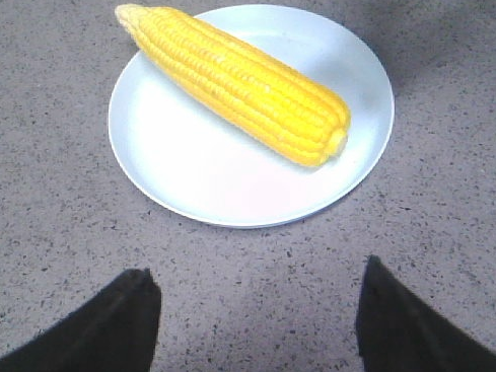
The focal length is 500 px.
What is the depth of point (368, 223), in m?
0.29
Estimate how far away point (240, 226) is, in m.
0.28
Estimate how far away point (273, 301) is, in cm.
27.2
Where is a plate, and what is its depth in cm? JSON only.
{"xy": [204, 169], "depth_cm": 31.6}
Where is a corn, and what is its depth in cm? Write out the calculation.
Position in the image: (290, 113)
Edge pixels: (211, 109), (248, 45)
Size in the image = sqrt((248 - 211)^2 + (109 - 45)^2) = 74 px
Physical size ≈ 4.5 cm
Distance = focal length * physical size / size in the image = 500 * 4.5 / 74 = 30.4 cm
